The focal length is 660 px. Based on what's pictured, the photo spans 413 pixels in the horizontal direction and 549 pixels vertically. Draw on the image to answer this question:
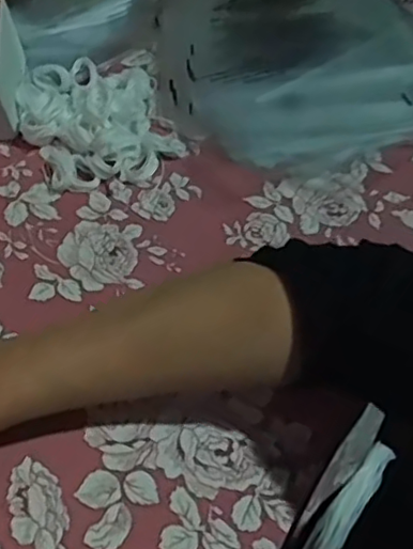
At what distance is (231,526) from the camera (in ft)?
1.308

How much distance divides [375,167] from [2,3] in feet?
1.072

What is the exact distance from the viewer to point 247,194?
512 mm

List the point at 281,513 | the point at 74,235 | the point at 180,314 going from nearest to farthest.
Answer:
1. the point at 180,314
2. the point at 281,513
3. the point at 74,235

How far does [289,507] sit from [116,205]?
0.796 feet

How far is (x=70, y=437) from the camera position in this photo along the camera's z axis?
0.423m

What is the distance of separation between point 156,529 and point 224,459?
0.055m

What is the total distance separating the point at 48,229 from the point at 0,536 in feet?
0.692

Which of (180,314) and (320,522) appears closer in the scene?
(180,314)

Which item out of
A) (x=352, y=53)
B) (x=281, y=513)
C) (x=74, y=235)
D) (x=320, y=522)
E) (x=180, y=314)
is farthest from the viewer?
(x=320, y=522)

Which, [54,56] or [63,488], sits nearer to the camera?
[63,488]

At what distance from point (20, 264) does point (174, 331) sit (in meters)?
0.173

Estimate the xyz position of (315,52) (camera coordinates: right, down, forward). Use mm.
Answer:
(96, -196, 575)

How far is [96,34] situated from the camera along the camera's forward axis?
59.4cm

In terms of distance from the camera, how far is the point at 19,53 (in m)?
0.547

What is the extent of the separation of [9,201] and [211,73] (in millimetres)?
208

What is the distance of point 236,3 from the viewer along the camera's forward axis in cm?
61.4

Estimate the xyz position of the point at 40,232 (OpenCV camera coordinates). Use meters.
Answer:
(-0.127, -0.032, 0.495)

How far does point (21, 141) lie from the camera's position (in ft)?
1.764

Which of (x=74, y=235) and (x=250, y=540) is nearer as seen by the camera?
(x=250, y=540)

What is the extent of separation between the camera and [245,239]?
491 mm

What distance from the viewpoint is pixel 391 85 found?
55.1 cm

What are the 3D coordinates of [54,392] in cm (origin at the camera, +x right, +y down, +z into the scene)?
(-8.4, 6.4, 36.8)
